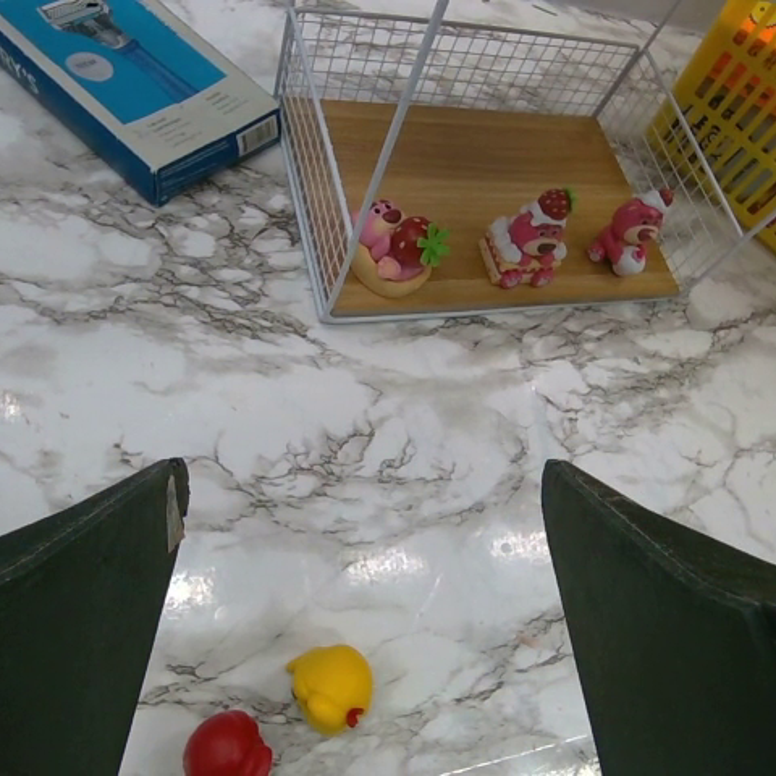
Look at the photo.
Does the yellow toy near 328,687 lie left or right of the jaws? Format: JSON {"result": "left"}
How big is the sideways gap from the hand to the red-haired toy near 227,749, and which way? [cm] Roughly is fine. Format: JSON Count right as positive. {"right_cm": -6}
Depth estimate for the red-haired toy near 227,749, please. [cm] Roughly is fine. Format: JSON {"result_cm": 26}
